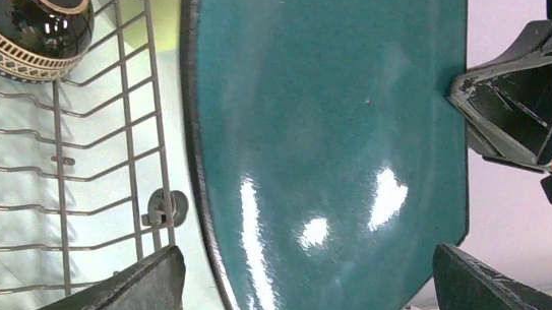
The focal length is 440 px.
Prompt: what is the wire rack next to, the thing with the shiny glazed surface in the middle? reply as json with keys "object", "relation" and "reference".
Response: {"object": "wire rack", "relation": "next to", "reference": "teal plate"}

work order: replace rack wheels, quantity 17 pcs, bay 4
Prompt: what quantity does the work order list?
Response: 17 pcs

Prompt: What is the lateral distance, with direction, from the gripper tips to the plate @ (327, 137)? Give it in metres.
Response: 0.008 meters right

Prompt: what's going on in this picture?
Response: a close-up of a glossy teal plate next to a metal wire rack, with dark gripper parts at the edges and a shiny brown round dish in the top left corner.

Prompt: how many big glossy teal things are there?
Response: there's one.

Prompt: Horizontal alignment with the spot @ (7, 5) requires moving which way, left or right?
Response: Left

